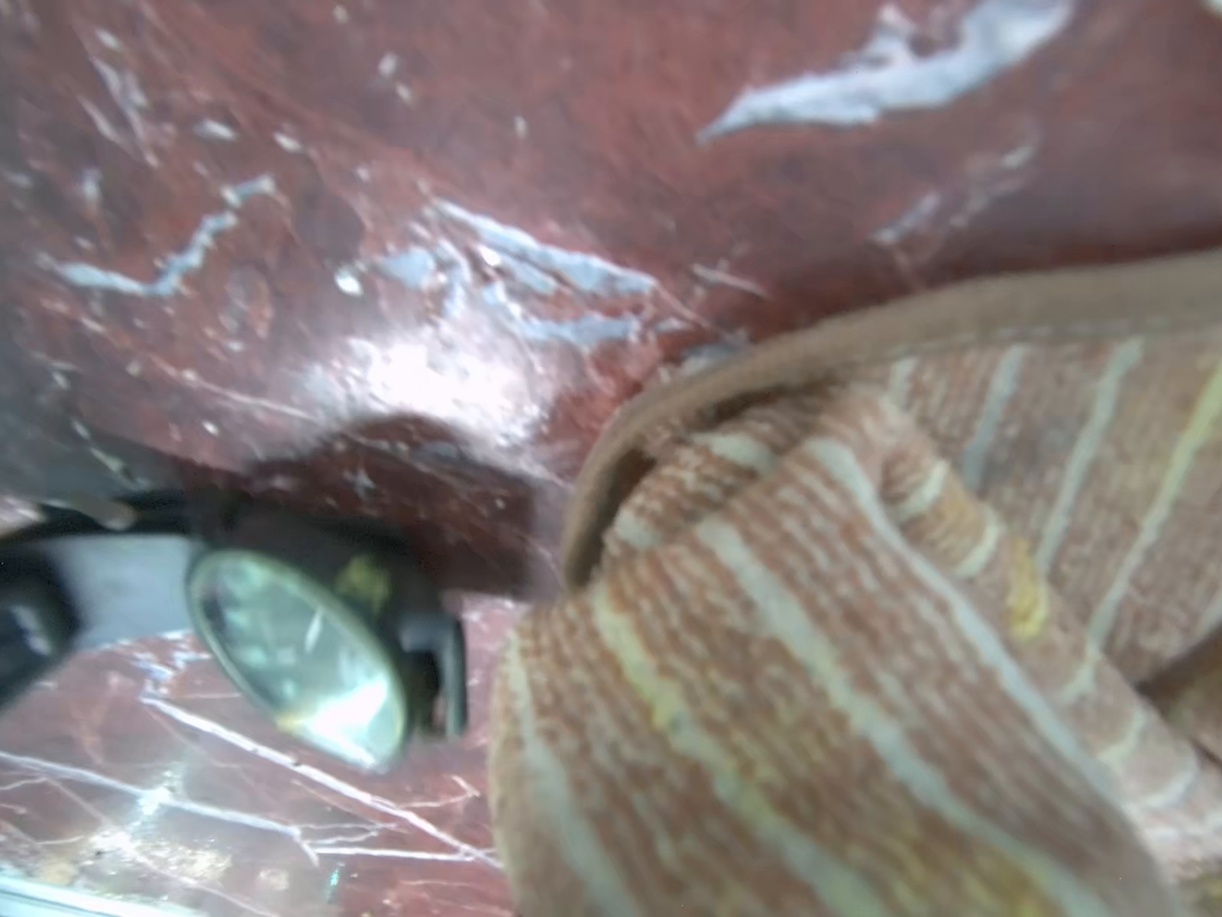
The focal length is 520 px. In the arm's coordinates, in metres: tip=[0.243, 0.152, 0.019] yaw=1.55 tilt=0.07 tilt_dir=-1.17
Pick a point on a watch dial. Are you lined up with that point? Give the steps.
Watch dial: pixel (297, 651)
Where the gripper would land: (626, 690)
Gap right in the image ≈ -0.053 m
Gap up in the image ≈ 0.024 m
Image right, in the arm's axes = (cos(yaw), sin(yaw)) = (cos(1.55), sin(1.55)) = (0.021, 1.000)
Image up, in the arm's axes = (-sin(yaw), cos(yaw)) = (-1.000, 0.021)
Move = gap right × image right + gap up × image up = -0.053 × (0.021, 1.000) + 0.024 × (-1.000, 0.021) = (-0.025, -0.052) m
Goal = tip + move = (0.243, 0.152) + (-0.025, -0.052) = (0.218, 0.100) m
Length of the move = √((-0.025)² + (-0.052)²) = 0.058 m
Lined up (within 0.02 m)? 0.058 ≥ 0.02, so no
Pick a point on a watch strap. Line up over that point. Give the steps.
Watch strap: pixel (114, 580)
Where the gripper would land: (626, 690)
Gap right in the image ≈ -0.082 m
Gap up in the image ≈ 0.033 m
Image right, in the arm's axes = (cos(yaw), sin(yaw)) = (cos(1.55), sin(1.55)) = (0.021, 1.000)
Image up, in the arm's axes = (-sin(yaw), cos(yaw)) = (-1.000, 0.021)
Move = gap right × image right + gap up × image up = -0.082 × (0.021, 1.000) + 0.033 × (-1.000, 0.021) = (-0.035, -0.081) m
Goal = tip + move = (0.243, 0.152) + (-0.035, -0.081) = (0.208, 0.071) m
Length of the move = √((-0.035)² + (-0.081)²) = 0.088 m
Lined up already (within 0.02 m)? 0.088 ≥ 0.02, so no
